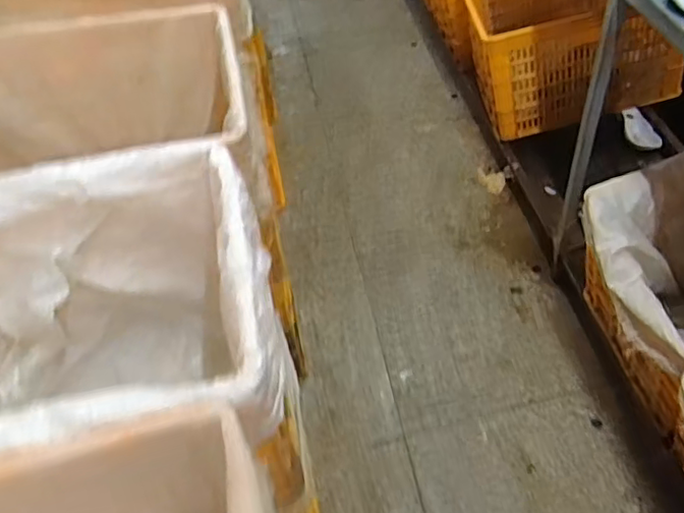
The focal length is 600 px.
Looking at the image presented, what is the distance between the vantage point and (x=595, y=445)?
142.5 centimetres

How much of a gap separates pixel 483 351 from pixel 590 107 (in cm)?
71.3

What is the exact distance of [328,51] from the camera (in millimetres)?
2650

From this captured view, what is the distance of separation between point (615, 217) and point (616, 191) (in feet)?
0.186

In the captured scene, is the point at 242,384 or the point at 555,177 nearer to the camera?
the point at 242,384

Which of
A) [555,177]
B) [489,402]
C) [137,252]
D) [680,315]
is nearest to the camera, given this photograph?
[137,252]

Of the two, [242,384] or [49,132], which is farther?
[49,132]

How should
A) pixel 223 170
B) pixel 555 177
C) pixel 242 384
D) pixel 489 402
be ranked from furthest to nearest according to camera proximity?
pixel 555 177
pixel 489 402
pixel 223 170
pixel 242 384

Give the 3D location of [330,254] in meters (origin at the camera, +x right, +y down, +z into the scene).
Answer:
(-0.020, -0.005, 1.915)

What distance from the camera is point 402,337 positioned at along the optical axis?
167.8 cm

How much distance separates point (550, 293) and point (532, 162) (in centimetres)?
55.7

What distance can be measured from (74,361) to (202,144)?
0.484 m

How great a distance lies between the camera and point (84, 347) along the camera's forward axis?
1.179m

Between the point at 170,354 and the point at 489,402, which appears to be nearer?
the point at 170,354

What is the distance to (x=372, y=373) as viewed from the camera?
161.5 cm

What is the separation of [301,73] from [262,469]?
210.2 cm

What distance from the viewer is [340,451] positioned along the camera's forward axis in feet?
4.852

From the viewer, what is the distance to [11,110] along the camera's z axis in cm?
140.0

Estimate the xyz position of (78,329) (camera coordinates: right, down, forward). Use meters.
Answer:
(-0.447, 0.128, 1.151)

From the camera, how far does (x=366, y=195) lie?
2064 mm

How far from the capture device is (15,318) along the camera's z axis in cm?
113.0

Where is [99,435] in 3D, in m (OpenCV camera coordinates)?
(-0.251, 0.192, 0.698)

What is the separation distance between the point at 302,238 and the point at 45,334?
93.2cm
